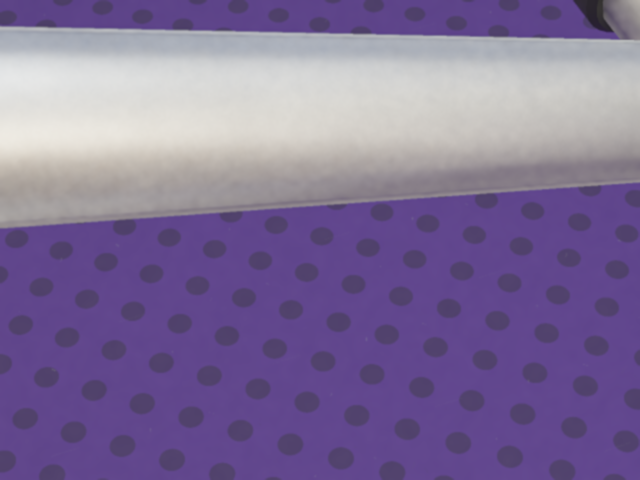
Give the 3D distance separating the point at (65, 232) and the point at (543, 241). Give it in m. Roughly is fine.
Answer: 0.5 metres.
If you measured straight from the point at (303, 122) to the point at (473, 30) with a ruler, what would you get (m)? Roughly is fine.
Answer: 1.6 metres.
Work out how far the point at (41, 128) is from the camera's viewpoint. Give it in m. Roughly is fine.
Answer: 0.4 metres.
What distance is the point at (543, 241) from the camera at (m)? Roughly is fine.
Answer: 1.8 metres.
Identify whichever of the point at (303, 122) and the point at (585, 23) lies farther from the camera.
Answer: The point at (585, 23).
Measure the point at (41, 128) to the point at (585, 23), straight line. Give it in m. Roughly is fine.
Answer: 1.7 metres.
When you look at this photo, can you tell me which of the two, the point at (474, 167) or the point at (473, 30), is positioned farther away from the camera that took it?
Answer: The point at (473, 30).
